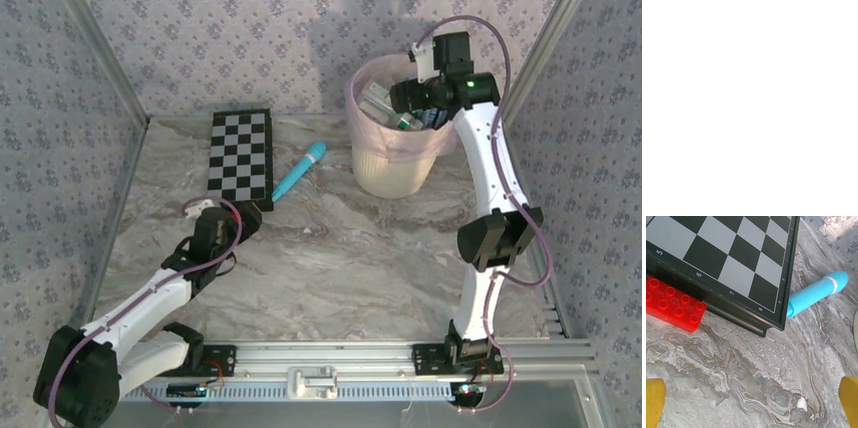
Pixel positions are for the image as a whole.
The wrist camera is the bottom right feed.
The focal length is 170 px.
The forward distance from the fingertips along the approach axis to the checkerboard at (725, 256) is 5.7 in.
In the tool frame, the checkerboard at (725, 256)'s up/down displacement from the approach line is 2.1 in up.
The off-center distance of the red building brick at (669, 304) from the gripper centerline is 3.2 in to the left.
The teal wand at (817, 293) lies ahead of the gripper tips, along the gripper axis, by 8.9 in.
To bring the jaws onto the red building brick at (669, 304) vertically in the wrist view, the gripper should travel 0.5 in up.
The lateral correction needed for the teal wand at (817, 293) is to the right.
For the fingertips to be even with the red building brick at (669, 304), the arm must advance 3.6 in.
